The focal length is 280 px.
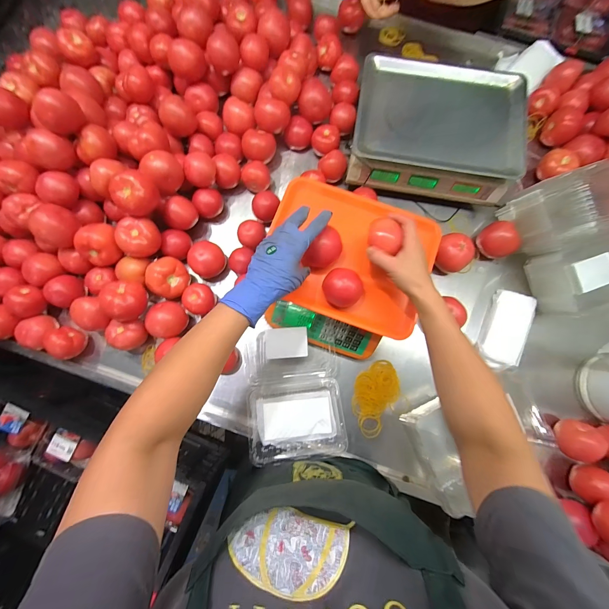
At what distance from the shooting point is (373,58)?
563 mm

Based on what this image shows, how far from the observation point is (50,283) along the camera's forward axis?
21.54 inches

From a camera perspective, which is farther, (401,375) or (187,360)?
(401,375)

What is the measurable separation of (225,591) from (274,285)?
0.286 metres

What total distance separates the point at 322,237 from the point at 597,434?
0.601m

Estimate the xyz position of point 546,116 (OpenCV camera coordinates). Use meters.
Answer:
(0.543, -0.420, 0.625)

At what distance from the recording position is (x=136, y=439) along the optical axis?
0.839 feet

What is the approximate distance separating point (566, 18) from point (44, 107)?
124.8cm

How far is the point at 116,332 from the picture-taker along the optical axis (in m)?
0.537

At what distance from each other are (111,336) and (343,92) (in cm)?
70.8

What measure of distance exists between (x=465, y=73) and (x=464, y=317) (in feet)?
1.657

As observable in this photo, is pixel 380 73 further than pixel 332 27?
No

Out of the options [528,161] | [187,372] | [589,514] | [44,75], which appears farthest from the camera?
[528,161]

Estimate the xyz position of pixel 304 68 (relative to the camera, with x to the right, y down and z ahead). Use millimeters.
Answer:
(0, -510, 603)

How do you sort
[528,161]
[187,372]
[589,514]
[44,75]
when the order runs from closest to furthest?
[187,372], [589,514], [44,75], [528,161]

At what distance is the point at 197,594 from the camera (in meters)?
0.196

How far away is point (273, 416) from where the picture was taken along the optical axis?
1.788 ft

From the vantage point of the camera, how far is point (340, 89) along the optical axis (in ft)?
2.039

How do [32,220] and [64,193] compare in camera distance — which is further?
[64,193]

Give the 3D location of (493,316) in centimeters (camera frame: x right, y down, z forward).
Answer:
(40.1, 2.5, 59.2)

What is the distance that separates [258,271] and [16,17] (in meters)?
1.015

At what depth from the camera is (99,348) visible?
0.593 metres

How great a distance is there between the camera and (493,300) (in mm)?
602
